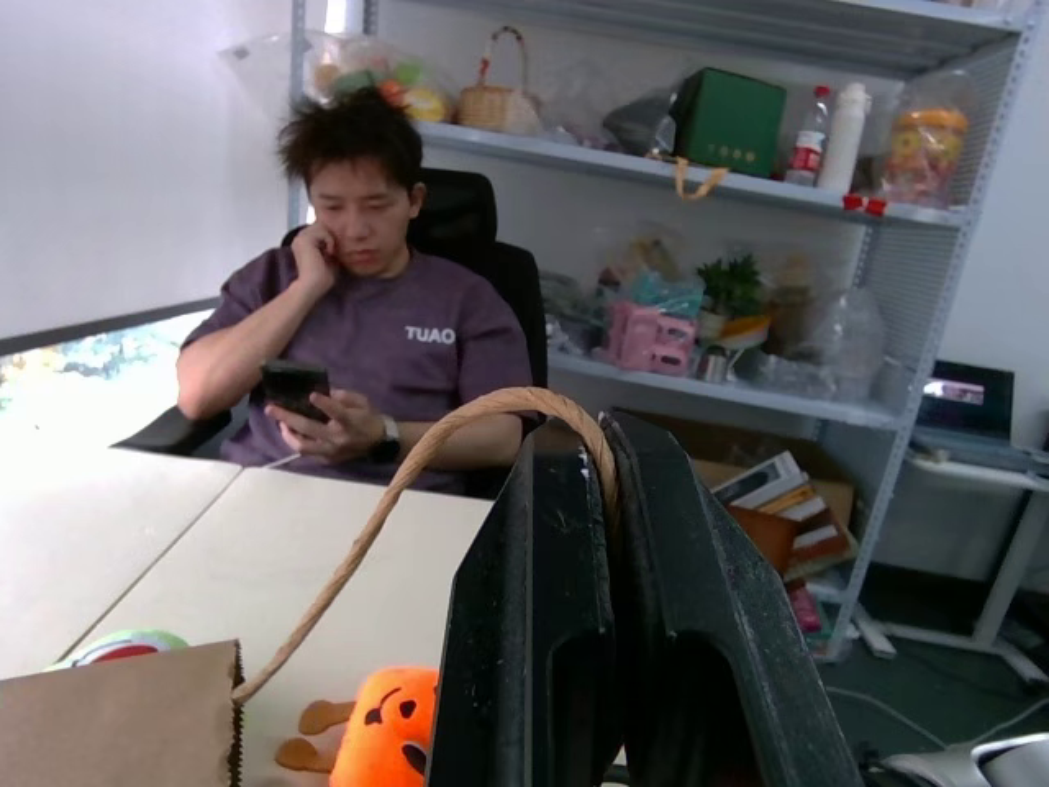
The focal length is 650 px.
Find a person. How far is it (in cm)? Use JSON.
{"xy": [367, 328], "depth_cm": 100.6}
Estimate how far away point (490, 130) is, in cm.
142.8
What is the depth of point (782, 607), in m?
0.066
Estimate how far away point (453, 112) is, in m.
1.471
